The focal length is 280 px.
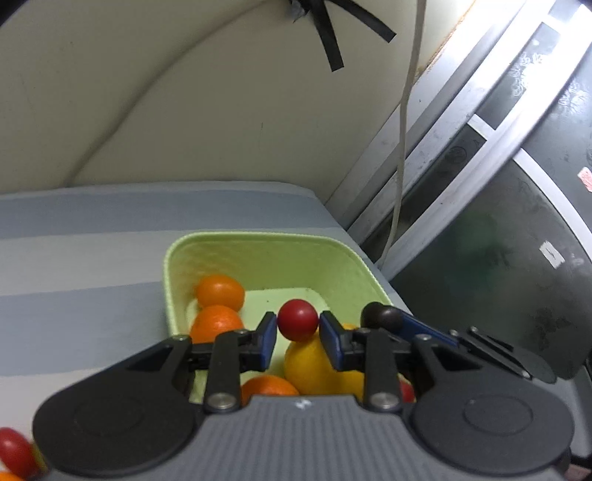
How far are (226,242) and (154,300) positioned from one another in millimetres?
73

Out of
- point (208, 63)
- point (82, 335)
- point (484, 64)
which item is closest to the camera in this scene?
point (82, 335)

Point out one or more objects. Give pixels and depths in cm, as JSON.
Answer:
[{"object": "light green basket", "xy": [259, 252], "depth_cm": 20.9}, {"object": "large yellow fruit", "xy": [315, 366], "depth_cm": 15.6}, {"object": "small red tomato", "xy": [297, 325], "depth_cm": 14.3}]

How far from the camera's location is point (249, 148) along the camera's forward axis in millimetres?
313

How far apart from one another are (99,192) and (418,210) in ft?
1.486

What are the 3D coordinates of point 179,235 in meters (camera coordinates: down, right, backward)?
(-0.018, -0.117, -0.242)

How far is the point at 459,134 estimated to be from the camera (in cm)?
35.7

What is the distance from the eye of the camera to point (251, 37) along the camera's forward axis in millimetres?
194

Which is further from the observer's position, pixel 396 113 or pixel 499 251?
pixel 396 113

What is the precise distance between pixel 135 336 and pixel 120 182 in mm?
177

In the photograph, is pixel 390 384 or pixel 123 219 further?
pixel 123 219

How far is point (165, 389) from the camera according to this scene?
0.203ft

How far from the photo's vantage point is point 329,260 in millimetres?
254

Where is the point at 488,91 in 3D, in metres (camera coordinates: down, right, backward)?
(-0.253, 0.289, -0.298)

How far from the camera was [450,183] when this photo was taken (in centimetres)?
34.7

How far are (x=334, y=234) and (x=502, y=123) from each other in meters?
0.295

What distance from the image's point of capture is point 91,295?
156 millimetres

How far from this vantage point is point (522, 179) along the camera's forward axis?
27.4 cm
